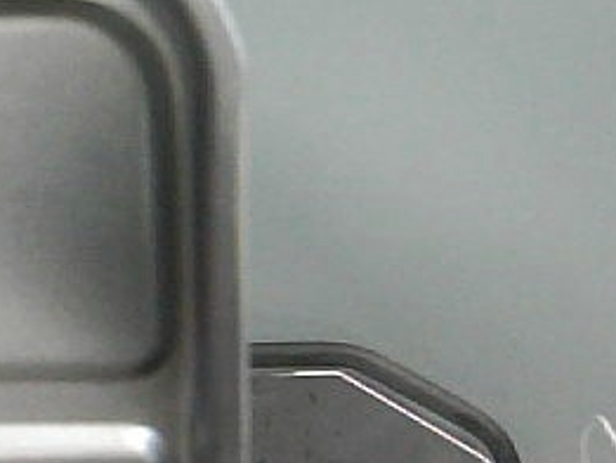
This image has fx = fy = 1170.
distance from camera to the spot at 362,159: 90.2 cm
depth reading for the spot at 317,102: 84.5 cm
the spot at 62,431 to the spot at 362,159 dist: 78.6 cm
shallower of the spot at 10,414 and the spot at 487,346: the spot at 10,414
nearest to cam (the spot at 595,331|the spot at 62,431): the spot at 62,431
